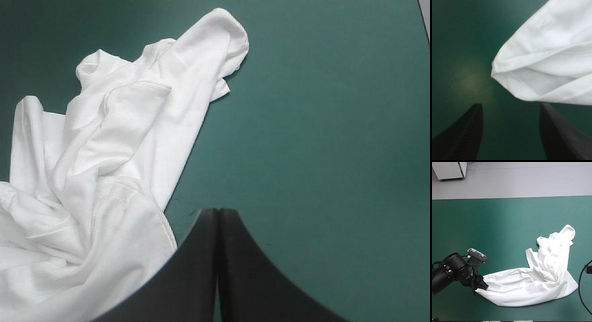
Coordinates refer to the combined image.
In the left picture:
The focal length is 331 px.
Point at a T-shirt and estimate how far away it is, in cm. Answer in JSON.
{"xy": [101, 168], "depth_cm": 36.3}
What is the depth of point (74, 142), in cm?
37.5
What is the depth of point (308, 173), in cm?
38.7
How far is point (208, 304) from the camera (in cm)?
6.5
